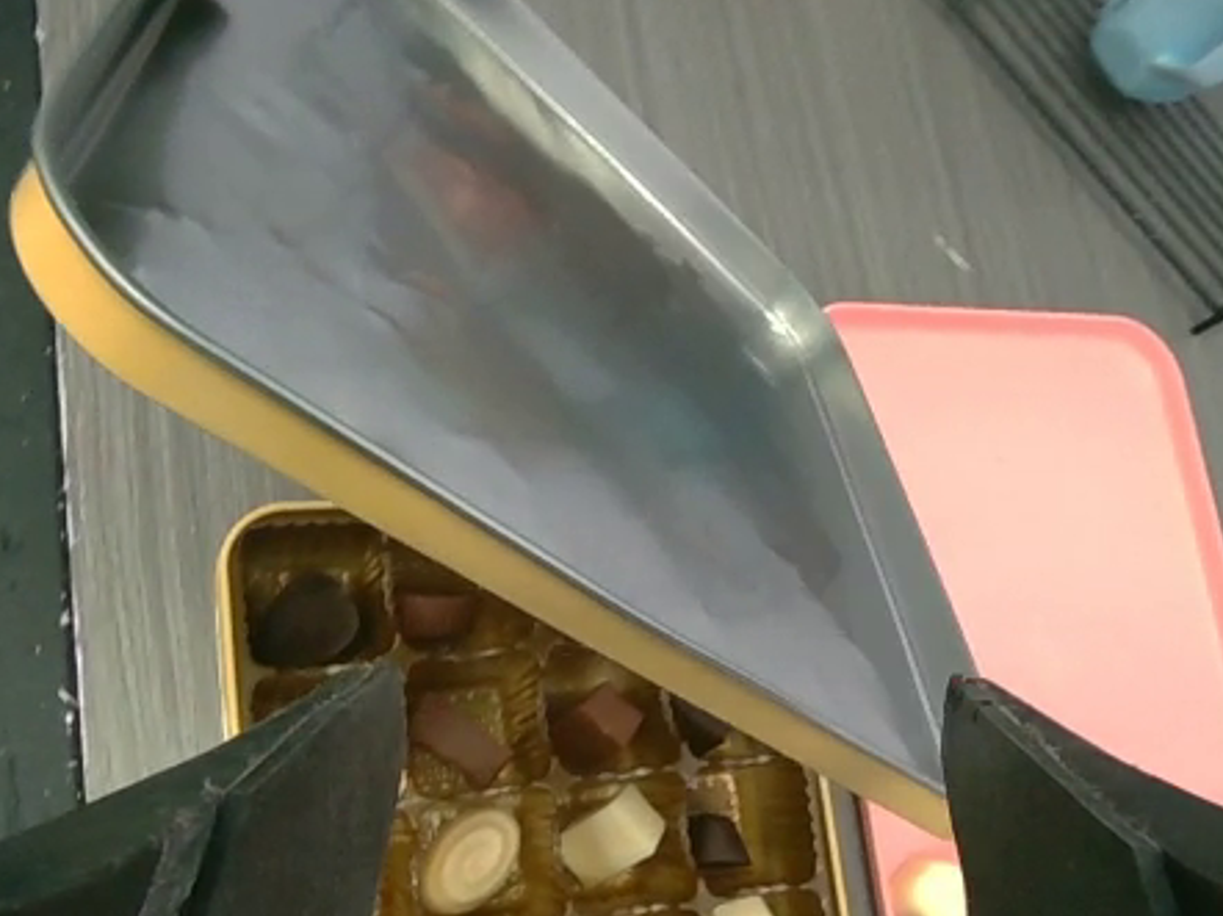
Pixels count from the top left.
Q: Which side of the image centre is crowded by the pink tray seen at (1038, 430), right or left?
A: Right.
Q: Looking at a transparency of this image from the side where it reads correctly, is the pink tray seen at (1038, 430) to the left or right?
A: Right.
